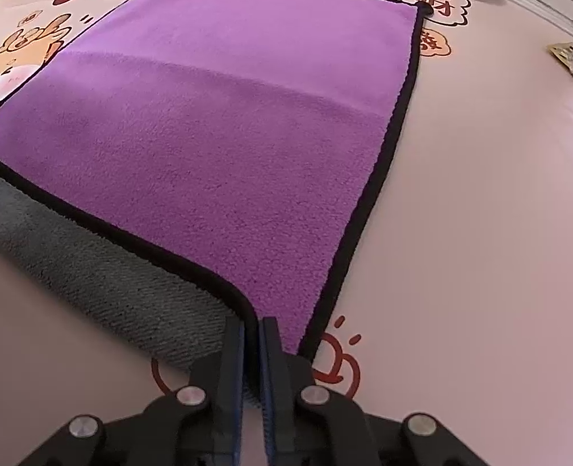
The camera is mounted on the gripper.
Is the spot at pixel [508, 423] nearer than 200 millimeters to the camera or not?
yes
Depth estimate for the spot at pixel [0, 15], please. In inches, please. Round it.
about 13 inches
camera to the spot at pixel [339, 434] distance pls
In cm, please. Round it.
about 6 centimeters
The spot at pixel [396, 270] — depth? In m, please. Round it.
about 0.15 meters
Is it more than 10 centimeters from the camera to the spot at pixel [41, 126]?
yes
